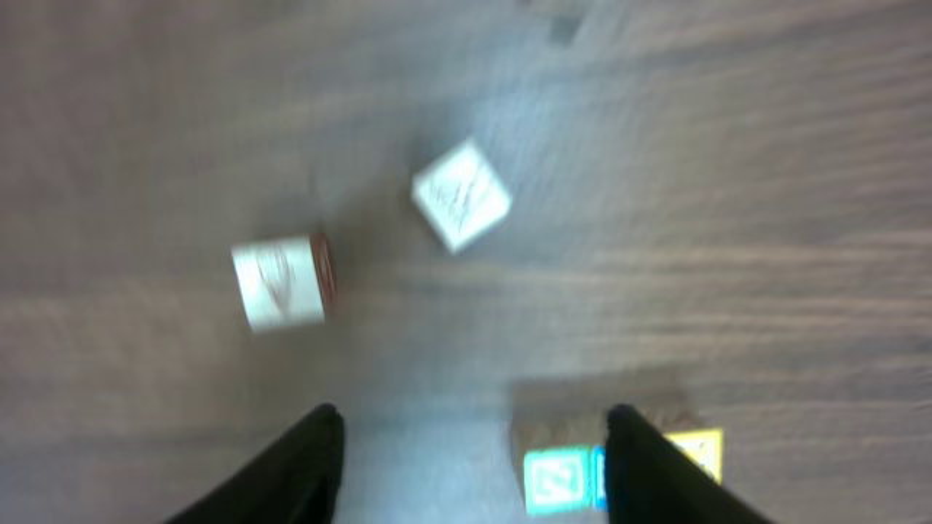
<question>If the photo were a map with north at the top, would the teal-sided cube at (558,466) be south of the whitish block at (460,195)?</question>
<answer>Yes</answer>
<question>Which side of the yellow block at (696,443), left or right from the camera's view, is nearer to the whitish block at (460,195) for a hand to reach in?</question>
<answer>Left</answer>
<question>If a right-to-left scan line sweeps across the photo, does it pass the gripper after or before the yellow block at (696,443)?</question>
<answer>After</answer>
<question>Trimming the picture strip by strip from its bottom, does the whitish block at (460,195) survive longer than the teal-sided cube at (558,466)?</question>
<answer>Yes</answer>
